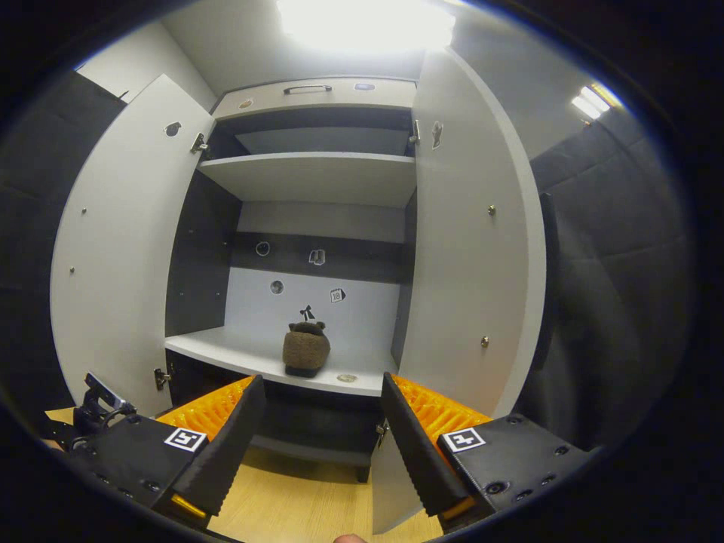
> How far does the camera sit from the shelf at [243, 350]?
44.1cm.
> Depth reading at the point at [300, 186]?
54.3cm.
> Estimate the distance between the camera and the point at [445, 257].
24.0cm.
